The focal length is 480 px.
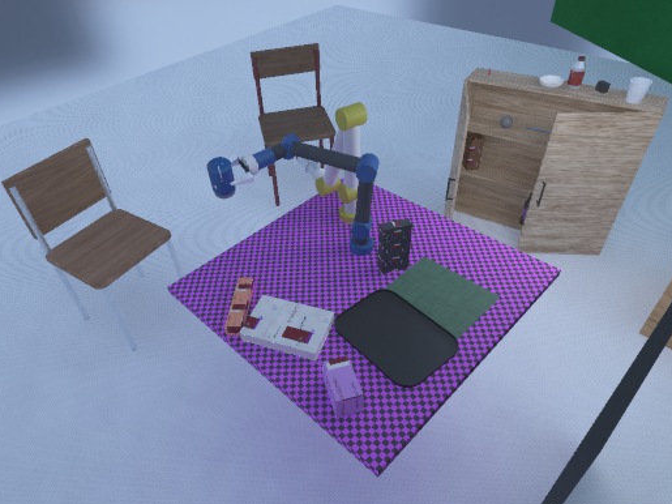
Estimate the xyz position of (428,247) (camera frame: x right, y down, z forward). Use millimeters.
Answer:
(312, -14, 1649)

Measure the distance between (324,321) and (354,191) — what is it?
52.7 centimetres

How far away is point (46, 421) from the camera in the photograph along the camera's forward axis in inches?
78.84

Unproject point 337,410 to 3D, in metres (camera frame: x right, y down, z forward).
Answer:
(0.003, 0.383, 1.149)

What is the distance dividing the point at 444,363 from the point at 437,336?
9.4 cm

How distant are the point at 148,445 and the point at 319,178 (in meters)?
1.291

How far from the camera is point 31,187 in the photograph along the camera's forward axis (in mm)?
1992

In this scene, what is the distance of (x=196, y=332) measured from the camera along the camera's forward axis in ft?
7.761

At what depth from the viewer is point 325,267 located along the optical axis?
62.59 inches

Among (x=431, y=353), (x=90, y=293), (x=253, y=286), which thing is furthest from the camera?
(x=90, y=293)

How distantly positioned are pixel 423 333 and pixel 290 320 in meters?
0.378

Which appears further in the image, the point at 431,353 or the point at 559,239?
the point at 559,239

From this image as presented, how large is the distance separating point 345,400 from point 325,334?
257 millimetres

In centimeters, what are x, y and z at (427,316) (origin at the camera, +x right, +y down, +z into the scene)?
(26.3, 18.7, 140.1)

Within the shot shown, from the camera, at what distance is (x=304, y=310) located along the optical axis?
1.401 meters

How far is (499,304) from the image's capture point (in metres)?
1.443

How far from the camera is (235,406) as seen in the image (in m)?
2.042

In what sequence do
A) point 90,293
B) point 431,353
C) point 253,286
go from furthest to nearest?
point 90,293, point 253,286, point 431,353

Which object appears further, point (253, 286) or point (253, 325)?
point (253, 286)

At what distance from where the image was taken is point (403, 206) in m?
1.830

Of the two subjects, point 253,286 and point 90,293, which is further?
point 90,293

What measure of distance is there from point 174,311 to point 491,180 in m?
1.903

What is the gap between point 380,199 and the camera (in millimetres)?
1874
